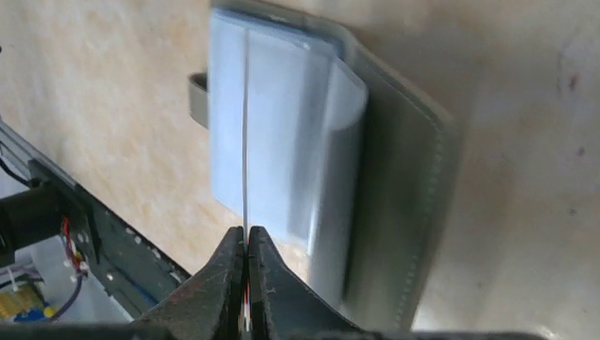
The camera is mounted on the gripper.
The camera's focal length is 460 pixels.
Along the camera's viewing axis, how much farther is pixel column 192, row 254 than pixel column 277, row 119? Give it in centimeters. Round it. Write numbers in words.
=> fourteen centimetres
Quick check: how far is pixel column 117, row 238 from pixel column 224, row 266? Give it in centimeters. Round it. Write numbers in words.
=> thirty-seven centimetres
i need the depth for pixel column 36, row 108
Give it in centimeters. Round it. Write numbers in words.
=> fifty centimetres
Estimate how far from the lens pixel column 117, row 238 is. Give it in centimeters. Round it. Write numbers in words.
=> forty-three centimetres
